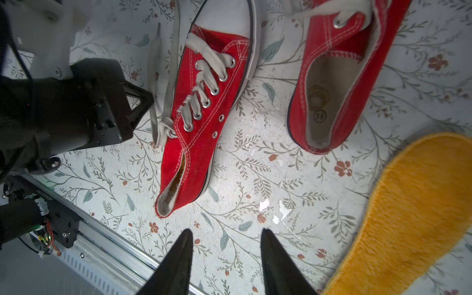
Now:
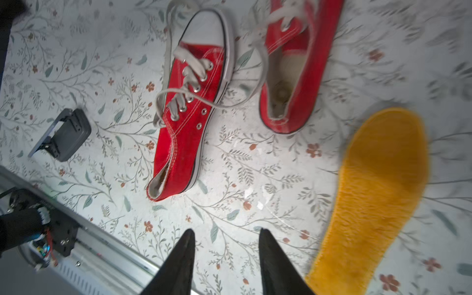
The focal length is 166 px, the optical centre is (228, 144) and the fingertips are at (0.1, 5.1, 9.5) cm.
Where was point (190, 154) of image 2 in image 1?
[203, 165]
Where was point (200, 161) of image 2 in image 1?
[212, 167]
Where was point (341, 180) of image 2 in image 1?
[371, 206]
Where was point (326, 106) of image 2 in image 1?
[364, 119]
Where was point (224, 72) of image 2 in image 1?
[247, 69]
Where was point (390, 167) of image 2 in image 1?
[433, 199]
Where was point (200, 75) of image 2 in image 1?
[219, 74]
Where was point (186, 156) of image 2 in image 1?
[198, 169]
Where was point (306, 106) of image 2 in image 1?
[349, 125]
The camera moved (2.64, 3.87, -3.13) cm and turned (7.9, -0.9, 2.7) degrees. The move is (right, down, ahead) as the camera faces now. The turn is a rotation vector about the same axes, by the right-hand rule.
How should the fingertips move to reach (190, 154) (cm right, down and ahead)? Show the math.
In image 1: (203, 165)
Lens distortion: small
Corrected for the turn = (203, 165) rotated by (-7.9, 0.9, -2.7) degrees = (207, 190)
Disparity in y = 190 - 154 = 36 px
Pixels from centre = 190 - 144 = 46 px
Depth = (focal length · move down - pixels from centre · move ahead) / disparity = (166 · 3.87 - 46 · (-3.13)) / 36 = (642.42 - (-143.98)) / 36 = 786.4 / 36 = 21.8 cm
Right of the camera ≈ -5.1 cm
Down from the camera ≈ 1.1 cm
Offset = (right, down, depth) - fingertips = (-5.1, 1.1, 21.8) - (0.1, 5.1, 9.5) = (-5.2, -4.0, 12.3) cm
Between the fingers? no
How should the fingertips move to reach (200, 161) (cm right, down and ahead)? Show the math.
In image 1: (212, 167)
Lens distortion: small
Corrected for the turn = (212, 167) rotated by (-7.9, 0.9, -2.7) degrees = (216, 192)
Disparity in y = 192 - 161 = 31 px
Pixels from centre = 192 - 144 = 48 px
Depth = (focal length · move down - pixels from centre · move ahead) / disparity = (166 · 3.87 - 48 · (-3.13)) / 31 = (642.42 - (-150.24)) / 31 = 792.66 / 31 = 25.6 cm
Right of the camera ≈ -4.3 cm
Down from the camera ≈ 2.4 cm
Offset = (right, down, depth) - fingertips = (-4.3, 2.4, 25.6) - (0.1, 5.1, 9.5) = (-4.4, -2.7, 16.1) cm
Between the fingers? no
